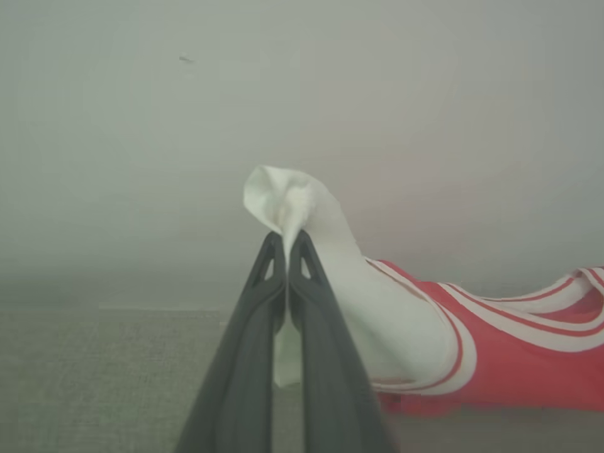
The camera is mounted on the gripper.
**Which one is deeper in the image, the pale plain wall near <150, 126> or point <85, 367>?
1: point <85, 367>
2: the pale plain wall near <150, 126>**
2

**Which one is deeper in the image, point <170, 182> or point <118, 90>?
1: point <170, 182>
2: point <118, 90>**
1

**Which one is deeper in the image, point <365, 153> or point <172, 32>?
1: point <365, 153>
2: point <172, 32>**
1

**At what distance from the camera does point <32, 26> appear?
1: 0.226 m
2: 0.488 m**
1

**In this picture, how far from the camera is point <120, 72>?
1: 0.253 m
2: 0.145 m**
1

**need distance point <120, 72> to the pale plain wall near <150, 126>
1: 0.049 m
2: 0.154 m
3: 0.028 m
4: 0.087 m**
1

